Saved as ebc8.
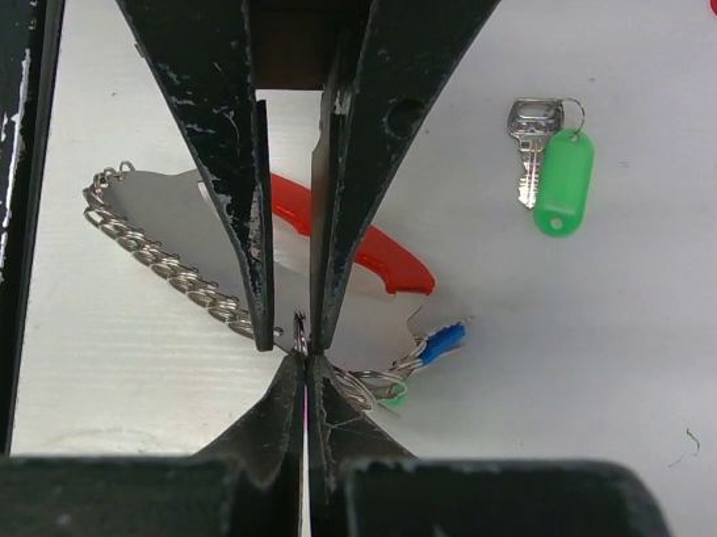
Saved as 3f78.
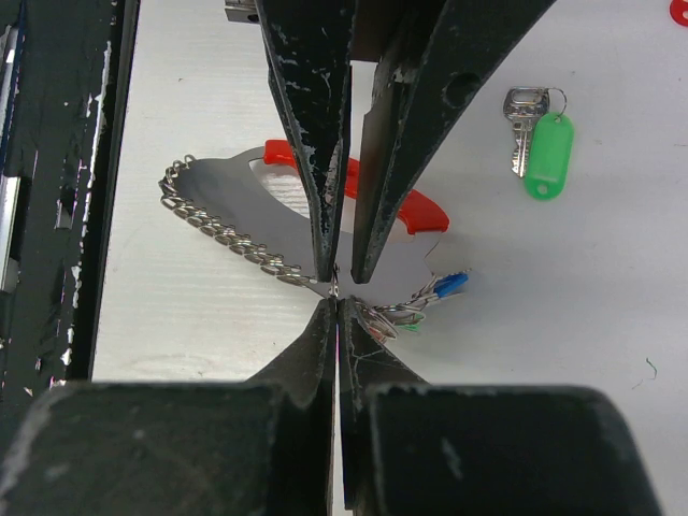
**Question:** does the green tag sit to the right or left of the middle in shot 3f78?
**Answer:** Right.

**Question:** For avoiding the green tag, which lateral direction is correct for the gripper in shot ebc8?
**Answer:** Left.

